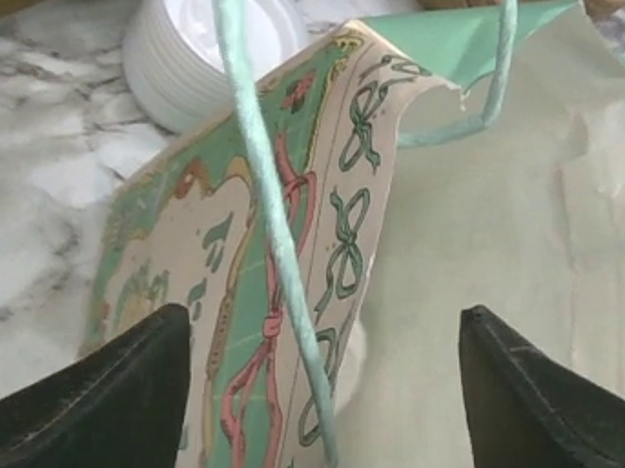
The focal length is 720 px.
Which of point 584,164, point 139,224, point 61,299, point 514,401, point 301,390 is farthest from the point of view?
point 61,299

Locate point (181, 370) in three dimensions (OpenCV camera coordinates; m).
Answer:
(-0.026, 0.027, 0.142)

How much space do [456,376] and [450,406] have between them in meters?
0.01

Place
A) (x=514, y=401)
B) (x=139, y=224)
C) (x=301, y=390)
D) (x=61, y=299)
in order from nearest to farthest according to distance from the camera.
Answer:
(x=514, y=401), (x=301, y=390), (x=139, y=224), (x=61, y=299)

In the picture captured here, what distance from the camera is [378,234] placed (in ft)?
0.51

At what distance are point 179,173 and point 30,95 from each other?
6.23 inches

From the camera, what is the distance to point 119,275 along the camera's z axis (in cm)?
33.7

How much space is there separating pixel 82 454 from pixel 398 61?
13.8cm

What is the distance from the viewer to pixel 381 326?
1.136 ft

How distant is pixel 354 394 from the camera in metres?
0.34

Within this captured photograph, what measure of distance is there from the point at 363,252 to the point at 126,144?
29.6cm

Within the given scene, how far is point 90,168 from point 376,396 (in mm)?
204

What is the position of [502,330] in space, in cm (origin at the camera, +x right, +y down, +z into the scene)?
(3.4, 1.7, 12.5)

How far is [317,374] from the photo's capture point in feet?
0.48

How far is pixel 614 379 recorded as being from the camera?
23.6 centimetres

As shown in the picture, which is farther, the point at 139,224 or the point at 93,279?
the point at 93,279

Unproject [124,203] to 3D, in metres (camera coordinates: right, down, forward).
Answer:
(-0.093, -0.015, 0.361)

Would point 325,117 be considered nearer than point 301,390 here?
No

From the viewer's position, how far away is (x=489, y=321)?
0.13 meters

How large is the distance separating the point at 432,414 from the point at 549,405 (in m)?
0.22

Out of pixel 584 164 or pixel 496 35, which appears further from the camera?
pixel 584 164

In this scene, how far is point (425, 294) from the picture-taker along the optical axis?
328mm

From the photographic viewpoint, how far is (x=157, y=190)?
314 mm
